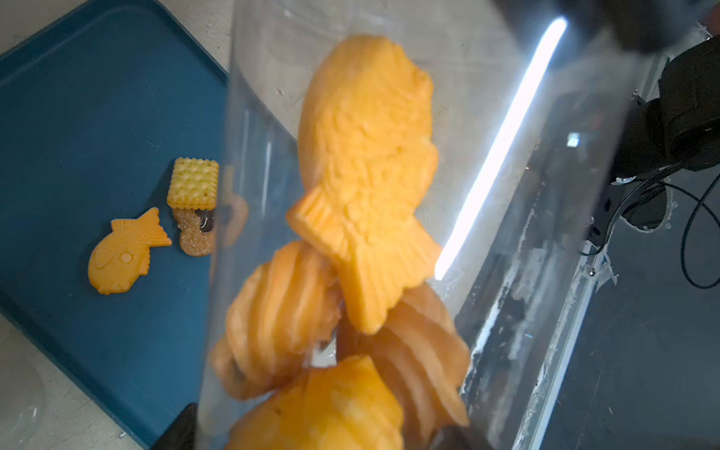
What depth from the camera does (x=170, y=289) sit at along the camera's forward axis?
0.242 m

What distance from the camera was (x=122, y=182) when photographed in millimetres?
242

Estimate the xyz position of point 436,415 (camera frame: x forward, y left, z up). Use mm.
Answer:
(72, -15, -36)

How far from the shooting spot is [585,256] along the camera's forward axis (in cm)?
39.2

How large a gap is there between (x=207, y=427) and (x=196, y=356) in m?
0.200

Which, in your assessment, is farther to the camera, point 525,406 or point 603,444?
point 603,444

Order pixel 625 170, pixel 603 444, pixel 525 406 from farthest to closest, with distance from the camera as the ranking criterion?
pixel 625 170 → pixel 603 444 → pixel 525 406

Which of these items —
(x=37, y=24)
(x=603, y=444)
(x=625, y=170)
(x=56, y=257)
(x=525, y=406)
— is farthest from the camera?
(x=625, y=170)

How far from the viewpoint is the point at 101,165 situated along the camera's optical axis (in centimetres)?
23.9

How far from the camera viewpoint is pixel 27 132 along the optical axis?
22.5 cm

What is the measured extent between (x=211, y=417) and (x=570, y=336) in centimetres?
38.7

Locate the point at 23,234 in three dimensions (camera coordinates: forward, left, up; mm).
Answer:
(213, 231, -6)

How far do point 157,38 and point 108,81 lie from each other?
5.2 centimetres

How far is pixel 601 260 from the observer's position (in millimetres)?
401

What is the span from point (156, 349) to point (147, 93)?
7.27 inches

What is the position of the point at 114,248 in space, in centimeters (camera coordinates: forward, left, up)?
(21.8, 16.7, -1.5)

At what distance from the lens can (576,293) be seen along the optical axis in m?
0.382

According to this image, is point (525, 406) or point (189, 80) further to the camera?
point (525, 406)

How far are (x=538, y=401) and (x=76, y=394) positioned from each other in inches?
14.94

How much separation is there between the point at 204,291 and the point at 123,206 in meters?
0.085

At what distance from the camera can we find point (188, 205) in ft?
0.767

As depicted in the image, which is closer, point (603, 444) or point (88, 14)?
point (88, 14)

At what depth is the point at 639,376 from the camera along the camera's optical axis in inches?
15.35
